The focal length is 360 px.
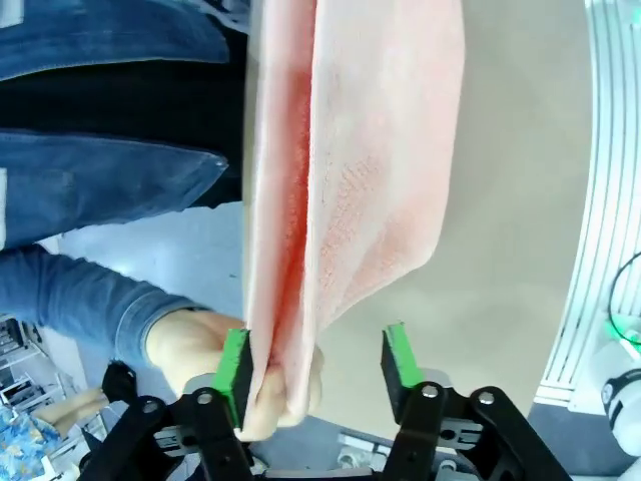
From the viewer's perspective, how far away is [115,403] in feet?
9.25

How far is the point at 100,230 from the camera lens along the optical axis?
2.33m

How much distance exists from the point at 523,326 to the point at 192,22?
2.432ft

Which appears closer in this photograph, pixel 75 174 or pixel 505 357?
pixel 75 174

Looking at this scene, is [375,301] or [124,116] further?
[375,301]

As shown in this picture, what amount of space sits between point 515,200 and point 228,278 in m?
1.61

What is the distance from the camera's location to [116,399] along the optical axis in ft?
8.00

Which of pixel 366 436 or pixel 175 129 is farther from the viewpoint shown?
pixel 366 436

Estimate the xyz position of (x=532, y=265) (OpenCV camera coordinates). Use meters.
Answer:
(0.330, 0.029, 0.497)

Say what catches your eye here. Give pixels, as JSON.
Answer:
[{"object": "towel", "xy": [331, 180]}]

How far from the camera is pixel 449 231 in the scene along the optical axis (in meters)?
0.54

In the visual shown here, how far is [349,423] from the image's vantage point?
2.289 ft

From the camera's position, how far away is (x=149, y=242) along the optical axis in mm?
2095

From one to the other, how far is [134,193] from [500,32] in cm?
61.2

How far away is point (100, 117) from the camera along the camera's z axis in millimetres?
405

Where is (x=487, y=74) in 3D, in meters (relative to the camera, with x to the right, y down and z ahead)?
(0.253, -0.258, 0.464)

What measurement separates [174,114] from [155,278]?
1.87 metres

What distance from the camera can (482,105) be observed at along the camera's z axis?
0.48 meters
